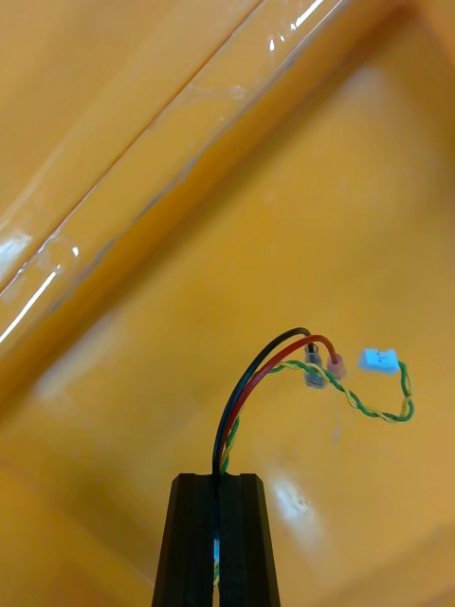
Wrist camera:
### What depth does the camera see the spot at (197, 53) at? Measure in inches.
3.8 in or so.

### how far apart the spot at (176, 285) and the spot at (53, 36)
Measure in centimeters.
Just about 11.8 cm.

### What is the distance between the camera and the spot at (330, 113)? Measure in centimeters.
Looks like 15.7 cm.

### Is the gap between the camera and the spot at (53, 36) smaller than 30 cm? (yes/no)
Yes

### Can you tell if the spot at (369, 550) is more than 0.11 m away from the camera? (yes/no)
Yes

